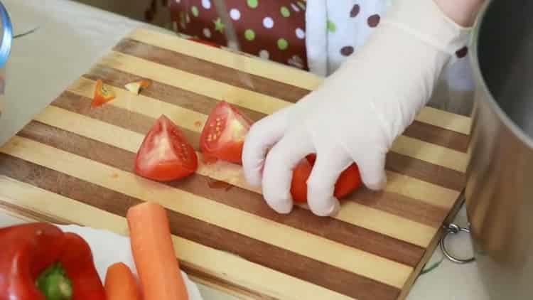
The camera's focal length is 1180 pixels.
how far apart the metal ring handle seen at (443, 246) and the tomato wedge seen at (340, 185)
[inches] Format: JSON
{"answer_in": 3.8}
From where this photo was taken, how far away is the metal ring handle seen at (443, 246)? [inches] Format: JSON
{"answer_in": 37.3}
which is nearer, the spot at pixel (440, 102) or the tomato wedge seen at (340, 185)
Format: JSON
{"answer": "tomato wedge seen at (340, 185)"}
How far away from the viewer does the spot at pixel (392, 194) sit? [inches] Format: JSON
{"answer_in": 38.3}
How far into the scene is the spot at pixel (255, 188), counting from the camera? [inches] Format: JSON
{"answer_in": 38.7}
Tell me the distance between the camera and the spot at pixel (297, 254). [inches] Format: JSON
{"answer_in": 36.6}
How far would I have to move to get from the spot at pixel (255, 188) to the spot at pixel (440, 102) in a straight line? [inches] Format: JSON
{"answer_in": 8.8}
